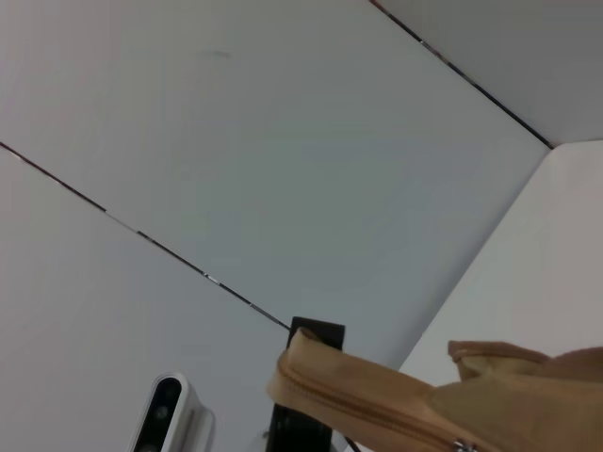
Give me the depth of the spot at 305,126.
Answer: ~72.0 cm
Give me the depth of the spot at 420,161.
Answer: ~74.9 cm
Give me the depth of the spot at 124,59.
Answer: ~67.7 cm
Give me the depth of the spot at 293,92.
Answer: ~71.1 cm
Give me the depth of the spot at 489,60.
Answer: ~67.1 cm
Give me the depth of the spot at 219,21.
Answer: ~68.6 cm
